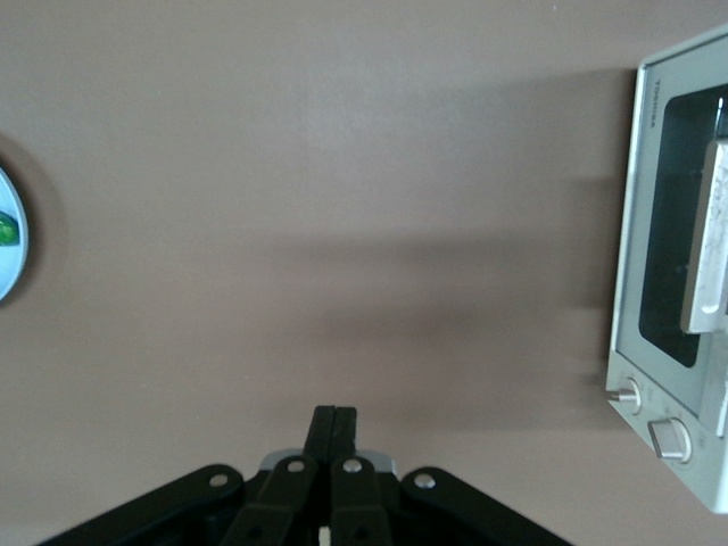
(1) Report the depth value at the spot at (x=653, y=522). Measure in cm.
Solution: 57.7 centimetres
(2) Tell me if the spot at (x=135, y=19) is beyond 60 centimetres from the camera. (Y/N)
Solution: N
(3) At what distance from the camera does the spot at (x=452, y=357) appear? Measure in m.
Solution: 0.529 metres
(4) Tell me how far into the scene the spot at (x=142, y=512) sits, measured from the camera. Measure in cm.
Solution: 9.1 centimetres
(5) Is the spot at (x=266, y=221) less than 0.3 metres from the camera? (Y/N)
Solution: N
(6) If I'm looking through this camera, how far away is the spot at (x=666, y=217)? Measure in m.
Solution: 0.389 metres
